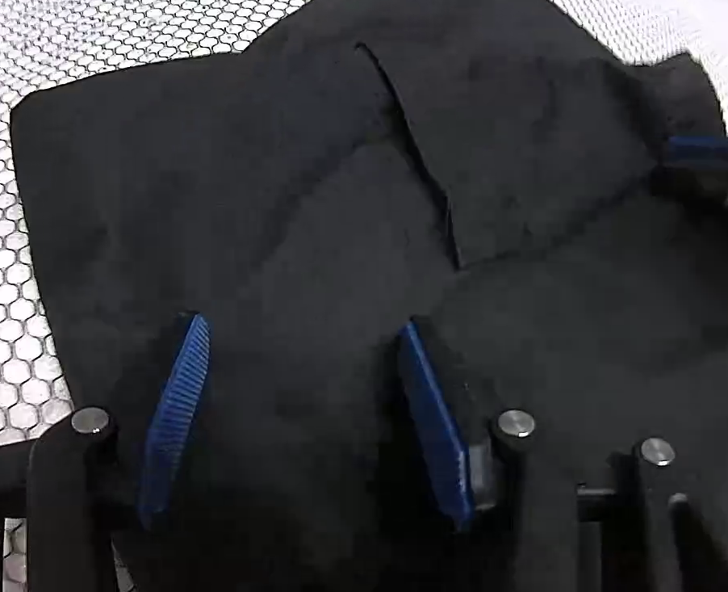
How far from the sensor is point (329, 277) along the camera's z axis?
13.4 centimetres

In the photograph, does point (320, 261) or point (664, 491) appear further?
point (320, 261)

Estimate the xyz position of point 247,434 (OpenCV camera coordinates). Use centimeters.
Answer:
(-2.7, 3.4, 11.4)

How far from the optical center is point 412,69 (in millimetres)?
169

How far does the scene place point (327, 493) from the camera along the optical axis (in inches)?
4.44

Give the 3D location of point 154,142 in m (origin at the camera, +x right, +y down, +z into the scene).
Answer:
(-0.067, -0.048, 0.143)

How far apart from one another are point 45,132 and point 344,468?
0.144 m

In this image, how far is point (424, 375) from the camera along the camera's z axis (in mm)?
102

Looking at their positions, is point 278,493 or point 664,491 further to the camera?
point 278,493

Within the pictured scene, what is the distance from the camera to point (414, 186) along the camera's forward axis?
6.01 inches

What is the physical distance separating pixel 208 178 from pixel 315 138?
0.120 ft

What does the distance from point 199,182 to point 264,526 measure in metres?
0.098

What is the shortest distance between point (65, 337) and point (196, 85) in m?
0.096

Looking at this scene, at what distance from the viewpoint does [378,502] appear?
114 mm

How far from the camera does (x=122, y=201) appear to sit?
13.5 cm

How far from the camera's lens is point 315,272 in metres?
0.133

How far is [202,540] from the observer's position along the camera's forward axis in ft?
0.329

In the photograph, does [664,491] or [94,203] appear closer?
[664,491]

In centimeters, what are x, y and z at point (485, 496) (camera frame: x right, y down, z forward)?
(1.9, 3.2, 7.3)

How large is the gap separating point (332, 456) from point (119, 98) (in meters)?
0.135

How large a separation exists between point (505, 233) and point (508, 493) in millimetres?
94
